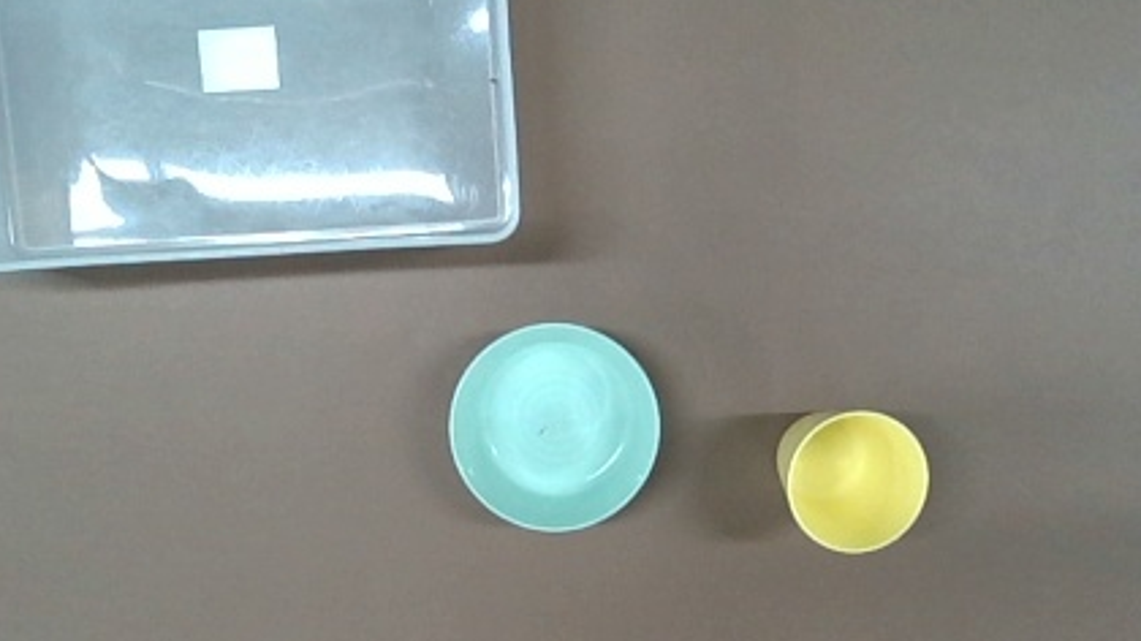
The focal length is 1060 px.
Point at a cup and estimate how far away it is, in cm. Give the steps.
Location: (851, 468)
Opposite edges: (853, 411), (853, 552)
Span in the image = 552 - 411 = 141 px
Real span ≈ 7.8 cm
Distance from the camera = focal length * real span / span in the image = 1060 * 7.8 / 141 = 58.6 cm
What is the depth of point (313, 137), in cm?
61.9
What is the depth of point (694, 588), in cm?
65.5
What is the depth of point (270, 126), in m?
0.618
